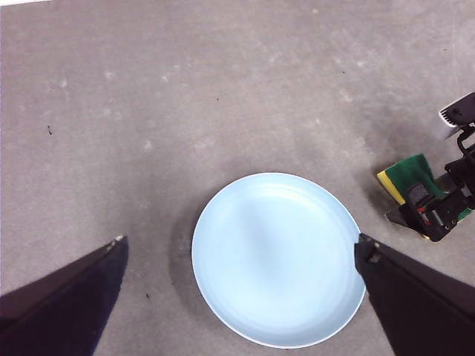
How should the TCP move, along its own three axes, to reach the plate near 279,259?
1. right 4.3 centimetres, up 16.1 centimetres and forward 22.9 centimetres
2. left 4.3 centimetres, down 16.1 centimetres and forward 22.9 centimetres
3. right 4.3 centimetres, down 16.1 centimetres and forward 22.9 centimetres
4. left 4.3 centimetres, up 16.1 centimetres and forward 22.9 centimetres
3
